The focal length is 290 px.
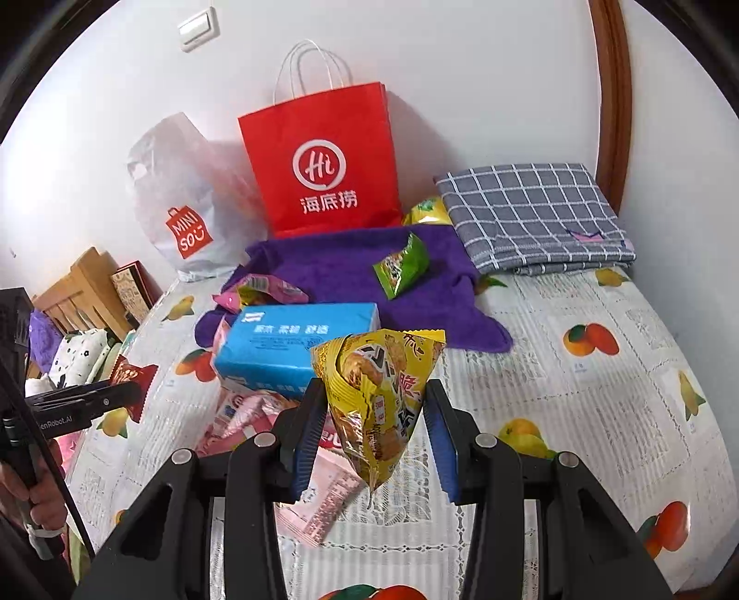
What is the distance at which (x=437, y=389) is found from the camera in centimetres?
10.5

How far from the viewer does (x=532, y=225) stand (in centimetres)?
39.8

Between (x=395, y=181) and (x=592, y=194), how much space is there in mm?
398

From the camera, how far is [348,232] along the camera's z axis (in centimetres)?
46.1

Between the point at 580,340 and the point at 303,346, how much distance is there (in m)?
0.300

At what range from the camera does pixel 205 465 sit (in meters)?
0.066

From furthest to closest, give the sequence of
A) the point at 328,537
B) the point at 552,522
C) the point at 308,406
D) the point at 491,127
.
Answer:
the point at 491,127 > the point at 328,537 > the point at 308,406 > the point at 552,522

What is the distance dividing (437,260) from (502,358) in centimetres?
19.3

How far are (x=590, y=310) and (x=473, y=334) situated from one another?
185 mm

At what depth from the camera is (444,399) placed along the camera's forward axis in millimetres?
98

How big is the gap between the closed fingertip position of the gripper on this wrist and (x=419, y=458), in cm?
12.1

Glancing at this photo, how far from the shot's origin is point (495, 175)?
44.2 cm

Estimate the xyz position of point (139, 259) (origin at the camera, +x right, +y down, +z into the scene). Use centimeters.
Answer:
(-73.4, -17.0, 64.4)

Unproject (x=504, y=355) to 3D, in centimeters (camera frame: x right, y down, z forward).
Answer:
(13.4, 4.3, 27.4)

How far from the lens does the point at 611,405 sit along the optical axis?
198 mm

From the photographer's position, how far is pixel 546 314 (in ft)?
1.002

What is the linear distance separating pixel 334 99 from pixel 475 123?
266 mm

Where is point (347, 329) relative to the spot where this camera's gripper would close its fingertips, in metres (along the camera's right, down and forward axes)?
(-0.026, -0.023, 0.122)

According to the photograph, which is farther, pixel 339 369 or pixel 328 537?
pixel 328 537

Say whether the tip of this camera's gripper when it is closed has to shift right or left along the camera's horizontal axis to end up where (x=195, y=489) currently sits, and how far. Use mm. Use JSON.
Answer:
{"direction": "left", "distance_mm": 50}

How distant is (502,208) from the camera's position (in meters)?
0.420

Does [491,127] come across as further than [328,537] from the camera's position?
Yes

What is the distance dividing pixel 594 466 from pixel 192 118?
2.655ft

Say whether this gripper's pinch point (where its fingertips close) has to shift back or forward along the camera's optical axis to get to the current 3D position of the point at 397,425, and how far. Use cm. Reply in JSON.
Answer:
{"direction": "back", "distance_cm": 2.8}

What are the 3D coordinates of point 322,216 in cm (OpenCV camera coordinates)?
(-9.0, -16.4, 45.5)

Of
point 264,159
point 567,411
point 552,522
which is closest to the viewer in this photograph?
point 552,522
